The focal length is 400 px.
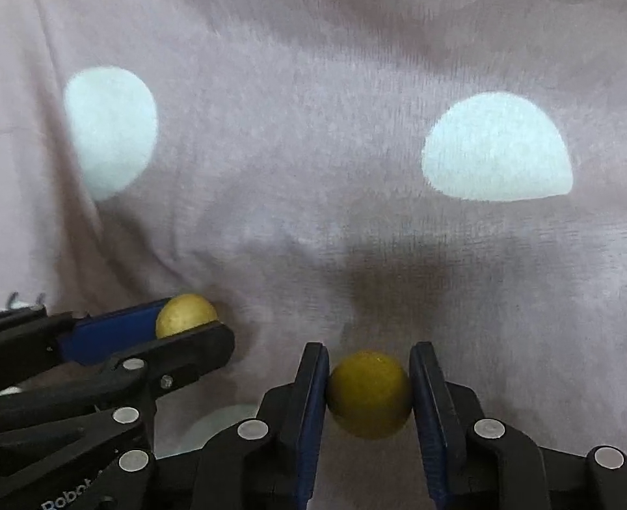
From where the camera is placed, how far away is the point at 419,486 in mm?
114

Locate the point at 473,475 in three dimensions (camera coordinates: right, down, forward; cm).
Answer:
(3.0, 4.4, 6.6)

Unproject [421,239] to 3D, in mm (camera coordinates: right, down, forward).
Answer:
(39, -6, 142)

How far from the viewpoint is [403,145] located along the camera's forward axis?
0.170m

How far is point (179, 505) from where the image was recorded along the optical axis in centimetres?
6.7

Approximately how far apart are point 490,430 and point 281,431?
1.76 inches

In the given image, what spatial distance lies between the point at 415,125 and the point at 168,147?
120mm

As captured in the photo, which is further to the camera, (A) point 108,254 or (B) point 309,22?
(A) point 108,254

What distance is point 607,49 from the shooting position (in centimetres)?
12.5

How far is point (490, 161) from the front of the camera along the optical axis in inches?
6.21

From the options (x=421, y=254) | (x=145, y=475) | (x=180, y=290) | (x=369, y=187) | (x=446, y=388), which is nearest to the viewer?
(x=145, y=475)

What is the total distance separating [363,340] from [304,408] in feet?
0.221

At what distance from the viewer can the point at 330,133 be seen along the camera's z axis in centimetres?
17.7

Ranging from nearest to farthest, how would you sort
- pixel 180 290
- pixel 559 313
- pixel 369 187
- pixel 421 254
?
1. pixel 559 313
2. pixel 421 254
3. pixel 369 187
4. pixel 180 290

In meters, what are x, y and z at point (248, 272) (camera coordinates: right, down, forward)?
(-0.028, 0.008, 0.174)

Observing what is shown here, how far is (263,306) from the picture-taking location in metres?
0.178

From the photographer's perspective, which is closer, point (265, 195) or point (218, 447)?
point (218, 447)

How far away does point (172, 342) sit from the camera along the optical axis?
0.130m

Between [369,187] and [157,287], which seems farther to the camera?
[157,287]

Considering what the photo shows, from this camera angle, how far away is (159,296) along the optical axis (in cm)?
19.8

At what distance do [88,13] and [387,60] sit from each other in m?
0.176

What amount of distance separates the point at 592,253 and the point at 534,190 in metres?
0.044

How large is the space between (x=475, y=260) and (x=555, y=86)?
9.6 cm
